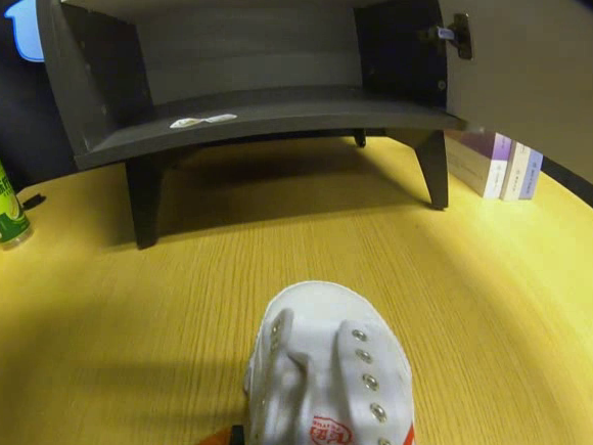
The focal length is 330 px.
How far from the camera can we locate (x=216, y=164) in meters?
0.499

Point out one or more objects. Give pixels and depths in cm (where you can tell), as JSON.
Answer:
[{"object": "wooden floor", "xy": [54, 350], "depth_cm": 19.8}, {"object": "white shoe", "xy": [329, 392]}]

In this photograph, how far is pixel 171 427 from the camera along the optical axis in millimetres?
150

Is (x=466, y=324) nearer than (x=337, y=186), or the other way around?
(x=466, y=324)

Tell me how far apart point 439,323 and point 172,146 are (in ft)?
0.822

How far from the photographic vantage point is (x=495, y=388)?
0.528 ft

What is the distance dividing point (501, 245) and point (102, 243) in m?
0.421

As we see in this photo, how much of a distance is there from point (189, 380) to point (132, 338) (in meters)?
0.065

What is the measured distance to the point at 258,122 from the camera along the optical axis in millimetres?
258

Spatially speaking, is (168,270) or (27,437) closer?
(27,437)

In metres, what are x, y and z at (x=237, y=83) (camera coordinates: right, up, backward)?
(-0.085, 0.264, -0.497)

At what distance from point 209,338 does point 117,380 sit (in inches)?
2.94

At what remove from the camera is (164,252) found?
30.3 centimetres

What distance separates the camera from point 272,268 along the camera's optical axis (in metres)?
0.272

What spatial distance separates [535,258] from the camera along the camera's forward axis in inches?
10.73

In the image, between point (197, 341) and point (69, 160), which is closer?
point (197, 341)

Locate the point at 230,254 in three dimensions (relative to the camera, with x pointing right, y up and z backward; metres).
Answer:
(-0.058, -0.032, -0.292)

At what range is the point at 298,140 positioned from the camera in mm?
577
